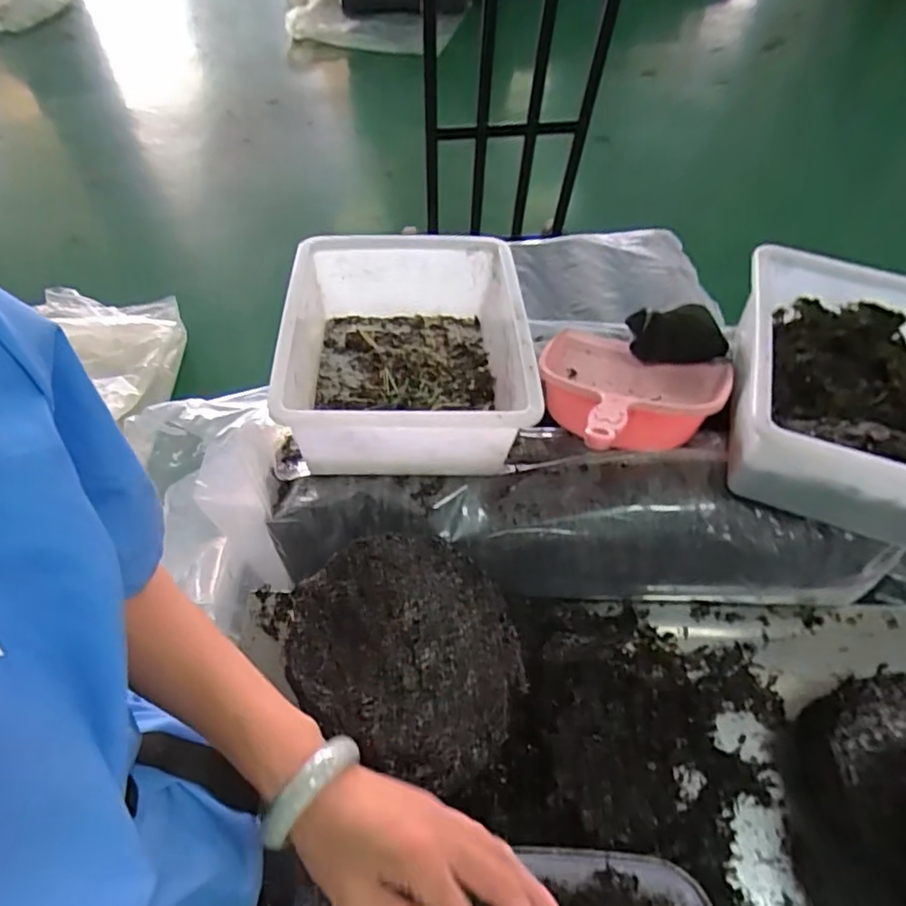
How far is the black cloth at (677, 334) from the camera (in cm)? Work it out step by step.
Edges: (630, 348), (726, 338)
True span ≈ 12.2 cm
Span in the image = √((726 - 630)² + (348 - 338)²) = 97 px
Focal length ≈ 610 px
Distance from the camera = focal length · true span / span in the image = 610 · 12.2 / 97 = 76.7 cm
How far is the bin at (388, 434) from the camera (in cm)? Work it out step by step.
Edges: (269, 376), (540, 376)
True span ≈ 33.1 cm
Span in the image = 540 - 269 = 271 px
Distance from the camera = focal length · true span / span in the image = 610 · 33.1 / 271 = 74.5 cm
